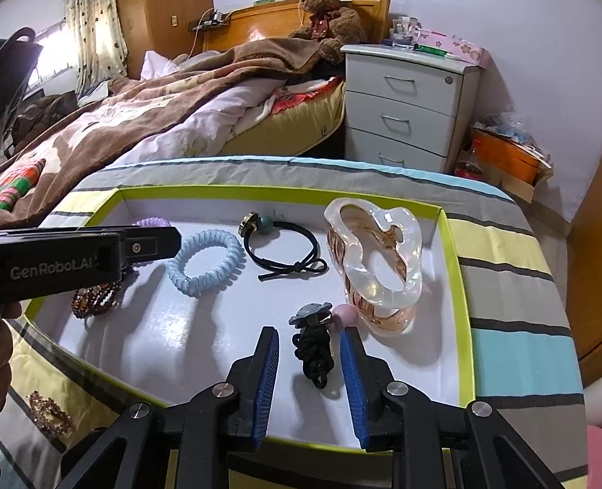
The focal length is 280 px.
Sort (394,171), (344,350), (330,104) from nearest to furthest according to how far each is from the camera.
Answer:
(344,350) → (394,171) → (330,104)

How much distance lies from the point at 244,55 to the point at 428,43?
711 mm

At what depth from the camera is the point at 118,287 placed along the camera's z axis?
0.174 metres

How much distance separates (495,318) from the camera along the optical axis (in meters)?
0.144

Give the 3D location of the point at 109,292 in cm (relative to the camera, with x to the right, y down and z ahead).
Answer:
(-13.9, 3.2, 16.8)

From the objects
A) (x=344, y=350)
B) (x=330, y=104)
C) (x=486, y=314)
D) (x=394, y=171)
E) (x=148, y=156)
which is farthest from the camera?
(x=330, y=104)

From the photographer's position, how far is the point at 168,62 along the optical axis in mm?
1399

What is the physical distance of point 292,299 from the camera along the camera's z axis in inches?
6.49

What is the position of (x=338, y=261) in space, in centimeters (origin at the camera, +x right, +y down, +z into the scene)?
(2.3, 1.0, 17.0)

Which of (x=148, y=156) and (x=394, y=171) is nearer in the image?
(x=394, y=171)

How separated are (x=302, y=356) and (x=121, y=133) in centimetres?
74.3

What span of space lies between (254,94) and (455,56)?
2.359 feet

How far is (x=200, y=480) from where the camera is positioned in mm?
41

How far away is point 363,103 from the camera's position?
847 millimetres

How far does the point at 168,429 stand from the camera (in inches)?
2.46

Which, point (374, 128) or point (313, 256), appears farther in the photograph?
point (374, 128)

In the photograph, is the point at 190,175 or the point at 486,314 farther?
the point at 190,175

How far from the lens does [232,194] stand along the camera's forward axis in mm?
205

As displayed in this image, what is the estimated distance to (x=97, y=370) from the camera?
101 millimetres

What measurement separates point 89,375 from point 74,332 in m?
0.041

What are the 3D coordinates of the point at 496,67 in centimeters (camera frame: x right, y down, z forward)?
(77.2, -73.7, 75.8)

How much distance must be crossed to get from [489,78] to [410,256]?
1.195 metres

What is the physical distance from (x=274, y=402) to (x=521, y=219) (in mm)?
266
